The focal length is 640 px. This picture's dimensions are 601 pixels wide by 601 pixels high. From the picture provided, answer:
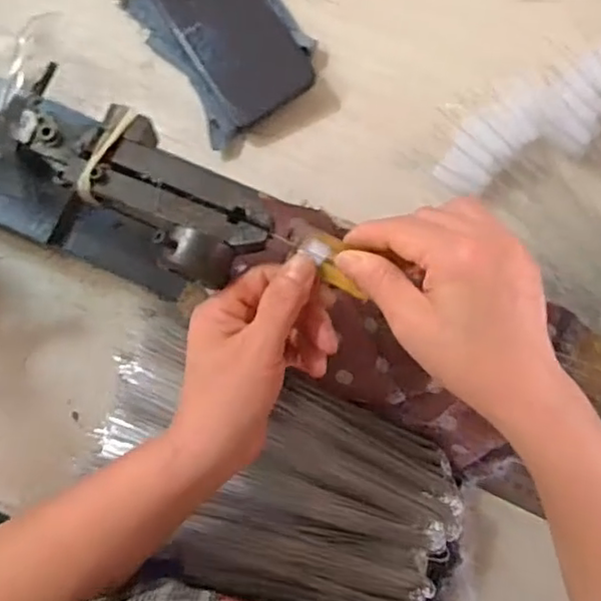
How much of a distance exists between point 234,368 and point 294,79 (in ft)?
0.939

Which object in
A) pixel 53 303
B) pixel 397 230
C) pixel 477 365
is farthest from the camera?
pixel 53 303

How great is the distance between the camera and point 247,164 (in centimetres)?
52.2

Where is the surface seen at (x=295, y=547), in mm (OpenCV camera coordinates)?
(-3, 176, 447)

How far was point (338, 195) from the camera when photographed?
519 mm

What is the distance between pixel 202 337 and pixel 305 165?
228 millimetres

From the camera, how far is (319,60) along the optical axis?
54.1 cm

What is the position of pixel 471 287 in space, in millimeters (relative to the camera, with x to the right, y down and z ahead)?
(76, -5, 289)

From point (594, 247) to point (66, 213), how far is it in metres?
0.412

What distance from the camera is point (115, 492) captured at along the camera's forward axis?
0.327 metres

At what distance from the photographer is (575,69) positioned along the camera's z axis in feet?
1.652

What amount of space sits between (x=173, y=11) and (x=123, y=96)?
3.17 inches

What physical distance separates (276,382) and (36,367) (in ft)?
0.840

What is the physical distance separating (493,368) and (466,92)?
0.312m

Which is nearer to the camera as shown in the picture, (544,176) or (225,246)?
(225,246)

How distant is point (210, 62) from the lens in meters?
0.521

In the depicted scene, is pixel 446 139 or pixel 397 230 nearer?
pixel 397 230

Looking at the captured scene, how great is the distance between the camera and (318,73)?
541 millimetres

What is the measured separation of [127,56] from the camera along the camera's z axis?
0.535 meters

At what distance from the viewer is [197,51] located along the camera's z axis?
52.3 cm

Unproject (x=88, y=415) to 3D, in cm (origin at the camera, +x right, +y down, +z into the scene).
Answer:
(-16.3, 8.8, 48.1)

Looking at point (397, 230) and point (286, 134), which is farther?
point (286, 134)

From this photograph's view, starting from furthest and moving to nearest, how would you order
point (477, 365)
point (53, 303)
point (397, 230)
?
point (53, 303), point (397, 230), point (477, 365)
